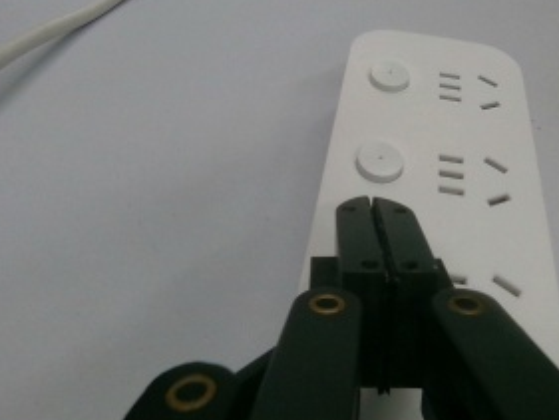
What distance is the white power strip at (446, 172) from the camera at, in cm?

About 13.0 centimetres

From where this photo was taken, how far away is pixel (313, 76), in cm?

About 20.2 centimetres

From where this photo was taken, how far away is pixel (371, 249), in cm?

About 8.3 centimetres

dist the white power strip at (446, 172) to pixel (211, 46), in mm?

About 138 millimetres

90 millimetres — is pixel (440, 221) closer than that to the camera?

No

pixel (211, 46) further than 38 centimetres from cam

No

